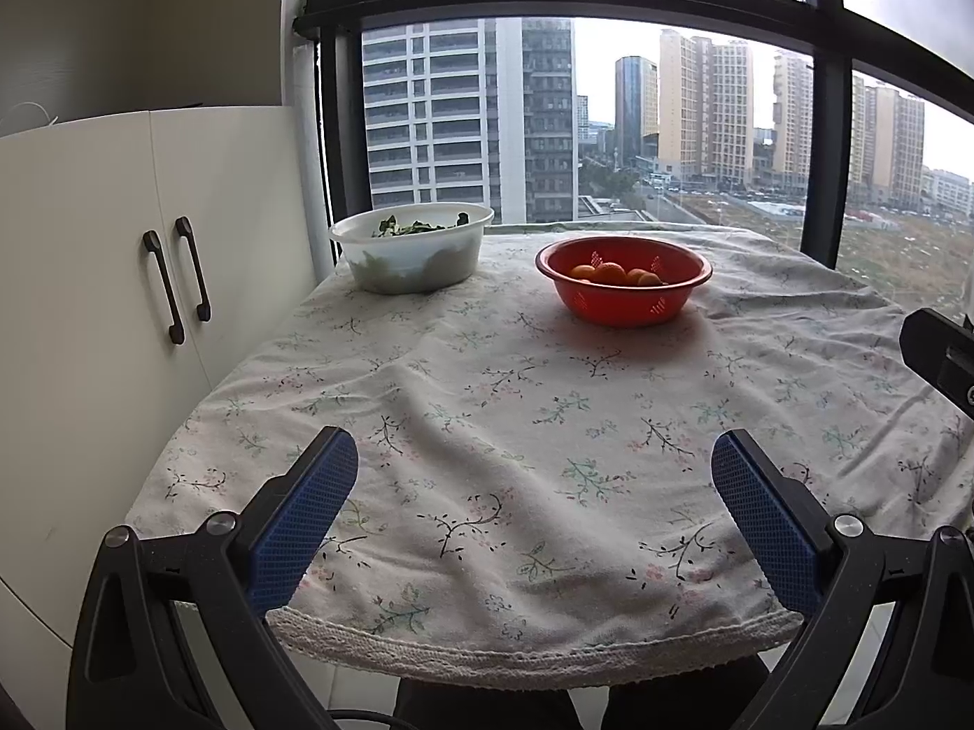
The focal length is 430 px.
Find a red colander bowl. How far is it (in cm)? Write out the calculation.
Pixel: (618, 307)
Edge pixels: (553, 281), (705, 281)
Size in the image = 705 - 553 = 152 px
True size: about 15.6 cm
Distance = focal length * true size / size in the image = 430 * 15.6 / 152 = 44.1 cm
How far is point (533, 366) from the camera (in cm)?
38.8
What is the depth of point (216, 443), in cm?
25.5
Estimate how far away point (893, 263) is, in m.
1.129
